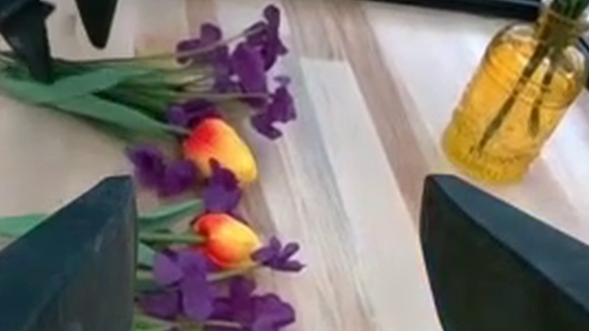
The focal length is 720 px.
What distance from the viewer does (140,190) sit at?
0.419 m

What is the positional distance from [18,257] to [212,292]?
0.964 feet

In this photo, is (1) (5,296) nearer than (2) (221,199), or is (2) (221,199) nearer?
(1) (5,296)

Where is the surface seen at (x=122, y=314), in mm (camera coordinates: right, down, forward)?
(-23, 19, 94)

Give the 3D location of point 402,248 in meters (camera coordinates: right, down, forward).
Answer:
(0.064, 0.049, 0.449)

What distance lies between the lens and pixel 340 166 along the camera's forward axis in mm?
486

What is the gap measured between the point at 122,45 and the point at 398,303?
0.868ft

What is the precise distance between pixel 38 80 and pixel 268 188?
0.533 ft

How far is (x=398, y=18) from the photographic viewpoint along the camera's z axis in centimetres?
65.5

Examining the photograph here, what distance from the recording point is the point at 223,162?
1.390ft

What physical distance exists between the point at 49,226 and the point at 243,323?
28.2 cm

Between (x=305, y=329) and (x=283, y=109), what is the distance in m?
0.151

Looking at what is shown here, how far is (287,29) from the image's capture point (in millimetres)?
591

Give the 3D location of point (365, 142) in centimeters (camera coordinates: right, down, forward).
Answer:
(4.8, -1.7, 51.4)

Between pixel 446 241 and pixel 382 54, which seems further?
pixel 382 54

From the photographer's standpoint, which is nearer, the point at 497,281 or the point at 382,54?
the point at 497,281

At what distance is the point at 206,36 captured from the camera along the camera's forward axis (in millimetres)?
479

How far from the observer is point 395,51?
2.007 ft

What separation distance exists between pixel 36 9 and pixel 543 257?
0.354 meters

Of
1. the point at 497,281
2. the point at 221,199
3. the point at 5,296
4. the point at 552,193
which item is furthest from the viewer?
the point at 552,193

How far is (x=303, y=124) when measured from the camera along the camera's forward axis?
1.667 feet

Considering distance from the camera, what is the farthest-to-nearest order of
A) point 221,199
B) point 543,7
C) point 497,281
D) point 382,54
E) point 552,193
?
point 382,54
point 552,193
point 543,7
point 221,199
point 497,281

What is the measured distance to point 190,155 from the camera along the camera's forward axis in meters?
0.432
